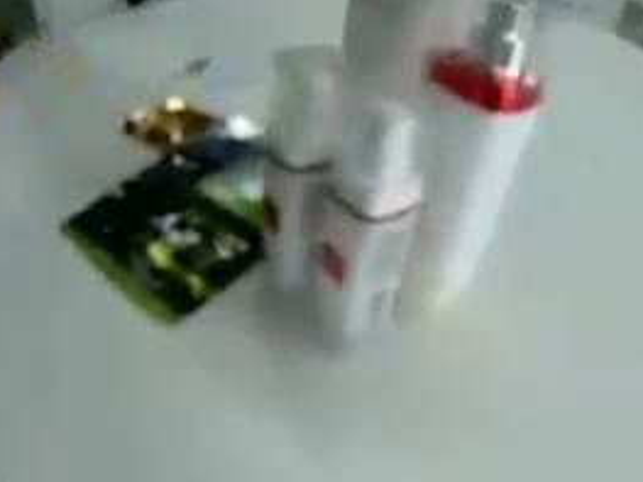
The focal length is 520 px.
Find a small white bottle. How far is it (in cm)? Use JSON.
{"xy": [377, 192], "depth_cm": 17.5}
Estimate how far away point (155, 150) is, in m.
0.34
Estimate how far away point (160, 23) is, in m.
0.53
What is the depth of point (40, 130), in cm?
34.8
